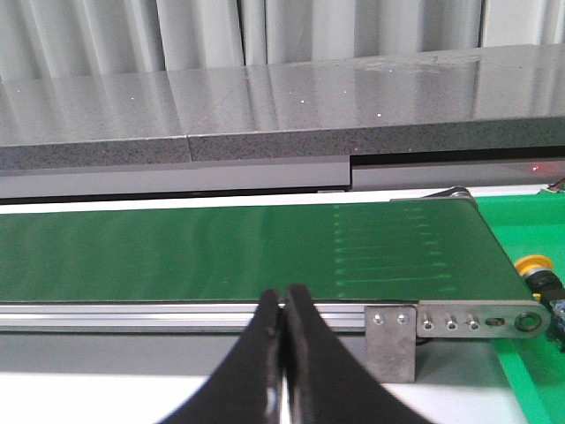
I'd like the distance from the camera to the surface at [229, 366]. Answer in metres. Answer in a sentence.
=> It's about 0.077 metres away.
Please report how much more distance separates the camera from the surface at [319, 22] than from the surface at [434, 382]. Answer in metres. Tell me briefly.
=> by 0.853 metres
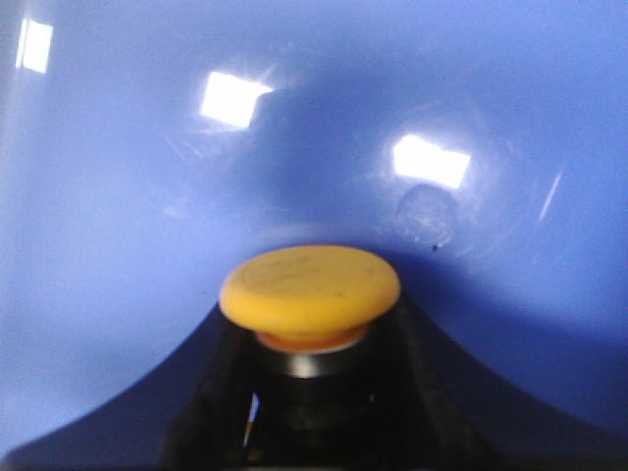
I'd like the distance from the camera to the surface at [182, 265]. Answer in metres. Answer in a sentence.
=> It's about 0.126 metres away.
